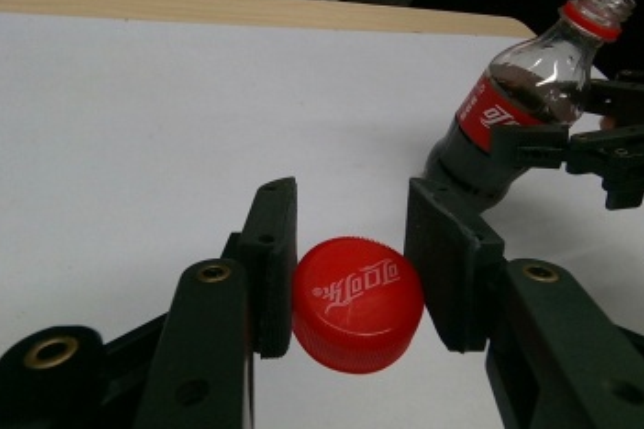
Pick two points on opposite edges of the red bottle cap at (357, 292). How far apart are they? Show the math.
True size ≈ 3.2 cm
Edge pixels: (357, 237), (357, 373)
Apparent size = 373 - 237 = 136 px
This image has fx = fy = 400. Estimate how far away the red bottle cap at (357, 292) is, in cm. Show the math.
Distance = focal length · true size / apparent size = 400 · 3.2 / 136 = 9.4 cm
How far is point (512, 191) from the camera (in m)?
0.338
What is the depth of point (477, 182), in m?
0.267
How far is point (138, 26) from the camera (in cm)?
31.9
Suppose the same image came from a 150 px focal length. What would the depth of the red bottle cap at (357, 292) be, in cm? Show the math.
Distance = focal length · true size / apparent size = 150 · 3.2 / 136 = 3.5 cm
